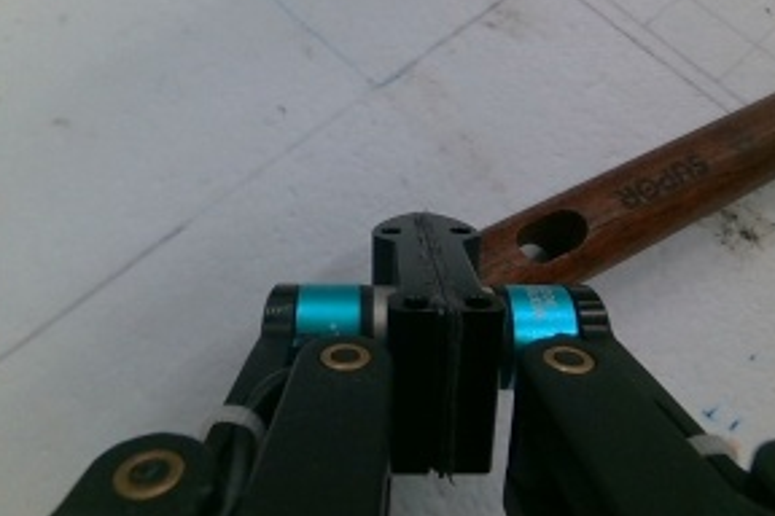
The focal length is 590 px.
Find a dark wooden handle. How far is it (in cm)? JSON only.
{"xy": [587, 229], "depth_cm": 9.8}
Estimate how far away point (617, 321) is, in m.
0.119
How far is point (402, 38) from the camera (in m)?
0.146
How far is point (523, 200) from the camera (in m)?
0.130
